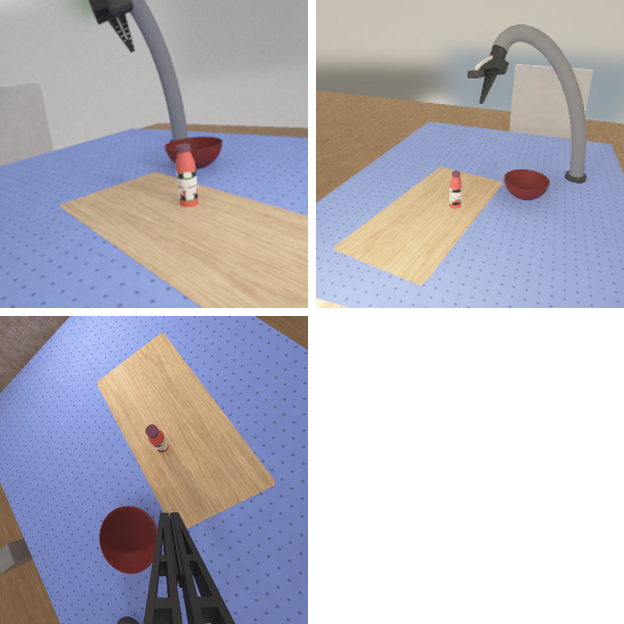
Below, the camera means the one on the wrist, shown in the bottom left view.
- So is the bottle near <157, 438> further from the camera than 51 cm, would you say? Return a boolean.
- False
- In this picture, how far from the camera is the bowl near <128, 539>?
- Roughly 44.4 cm
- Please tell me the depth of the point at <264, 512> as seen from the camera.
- Roughly 36.8 cm
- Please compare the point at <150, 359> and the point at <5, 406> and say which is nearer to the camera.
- The point at <150, 359>
